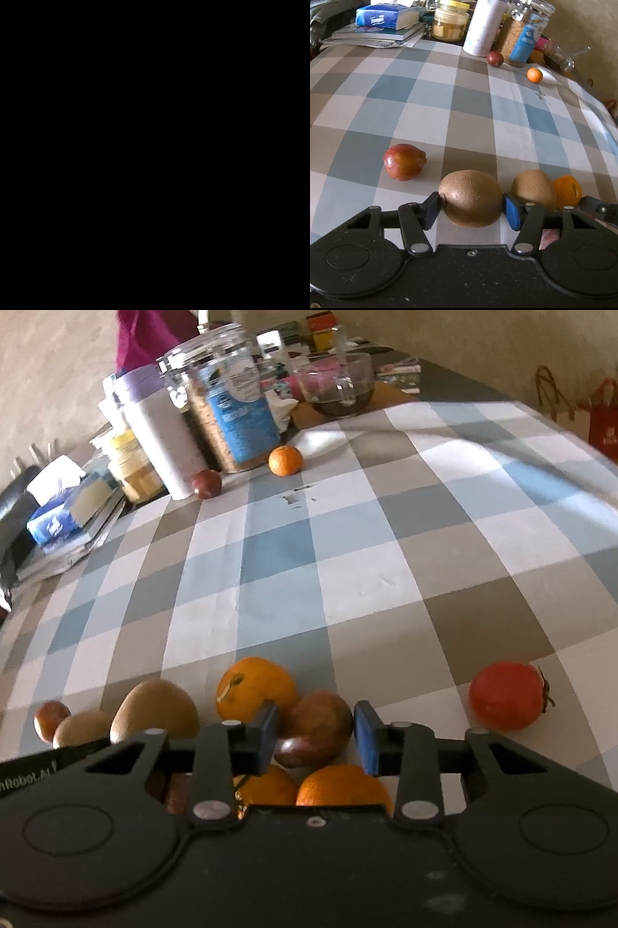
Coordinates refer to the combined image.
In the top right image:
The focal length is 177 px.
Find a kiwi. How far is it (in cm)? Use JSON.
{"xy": [471, 198], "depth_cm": 12.0}
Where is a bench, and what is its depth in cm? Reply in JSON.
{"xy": [447, 106], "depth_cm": 24.0}
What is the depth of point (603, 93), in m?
1.566
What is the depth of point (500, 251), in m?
0.059
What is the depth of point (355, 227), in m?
0.070
